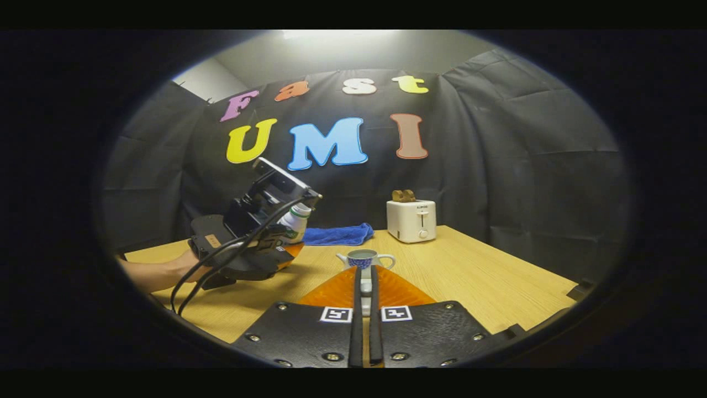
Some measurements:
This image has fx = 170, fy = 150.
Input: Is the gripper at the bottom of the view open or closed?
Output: Closed or nearly closed
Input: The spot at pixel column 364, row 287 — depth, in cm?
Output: 11 centimetres
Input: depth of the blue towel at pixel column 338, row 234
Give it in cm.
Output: 65 centimetres
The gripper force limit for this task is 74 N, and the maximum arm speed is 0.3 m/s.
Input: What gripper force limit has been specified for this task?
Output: The specified gripper force limit is 74 N.
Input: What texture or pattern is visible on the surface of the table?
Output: The table surface has a light wood-grain pattern.
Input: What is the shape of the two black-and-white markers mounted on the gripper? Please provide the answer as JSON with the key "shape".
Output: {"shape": "square"}
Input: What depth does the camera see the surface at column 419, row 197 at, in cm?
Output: 74 centimetres
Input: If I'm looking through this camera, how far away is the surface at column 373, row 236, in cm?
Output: 69 centimetres
